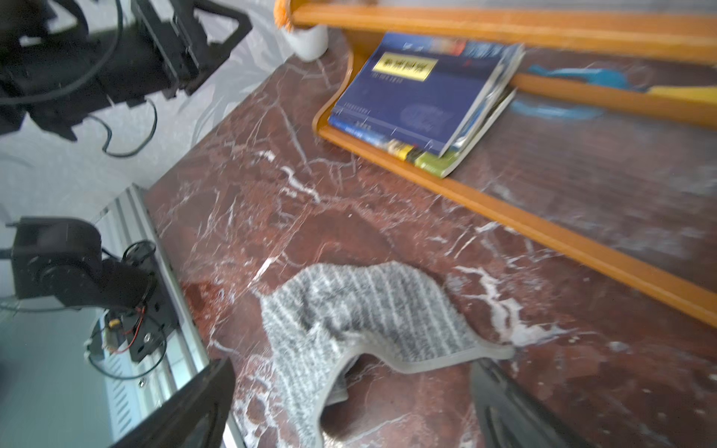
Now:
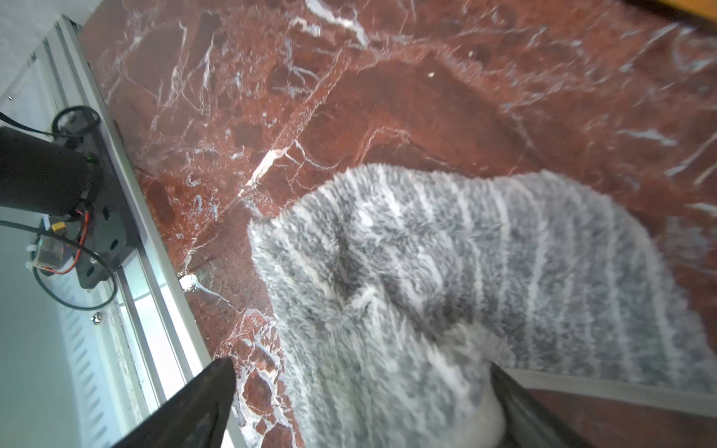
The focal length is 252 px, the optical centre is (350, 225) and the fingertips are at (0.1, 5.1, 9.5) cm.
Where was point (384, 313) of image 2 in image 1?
[323, 333]
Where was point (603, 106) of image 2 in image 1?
[420, 227]
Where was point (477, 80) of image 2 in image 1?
[370, 217]
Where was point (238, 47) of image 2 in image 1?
[250, 202]
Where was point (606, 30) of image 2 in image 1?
[418, 195]
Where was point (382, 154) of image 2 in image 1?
[328, 256]
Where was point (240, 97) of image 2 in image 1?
[251, 230]
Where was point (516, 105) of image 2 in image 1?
[386, 228]
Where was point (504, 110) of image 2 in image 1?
[382, 231]
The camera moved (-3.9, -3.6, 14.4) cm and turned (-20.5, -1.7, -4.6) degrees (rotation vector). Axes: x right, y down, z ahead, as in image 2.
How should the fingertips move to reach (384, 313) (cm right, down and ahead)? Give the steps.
In image 1: (323, 333)
Lens distortion: small, but non-square pixels can throw off triangulation
Depth by eye ≈ 11.0 cm
Right of the camera ≈ 1.5 cm
Down from the camera ≈ 3.6 cm
Offset = (right, down, depth) - fingertips = (1.5, 3.6, 11.0) - (0.1, 5.1, 9.5) = (1.4, -1.5, 1.5) cm
Between the fingers? no
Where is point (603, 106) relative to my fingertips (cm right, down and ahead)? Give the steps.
In image 1: (420, 227)
Lens distortion: small
Without the rotation = (420, 227) rotated by (20.5, 1.7, 4.6) degrees = (436, 139)
Disparity in x = 436 - 603 = -167 px
Pixels from centre = 436 - 350 = 86 px
Depth = (focal length · move right - pixels from centre · move ahead) / disparity = (252 · (-3.9) - 86 · 14.4) / (-167) = (-982.8 - 1238.4) / (-167) = -2221.2 / (-167) = 13.3 cm
Right of the camera ≈ 13.4 cm
Down from the camera ≈ -5.9 cm
Offset = (right, down, depth) - fingertips = (13.4, -5.9, 13.3) - (0.1, 5.1, 9.5) = (13.3, -11.0, 3.8) cm
Between the fingers? no
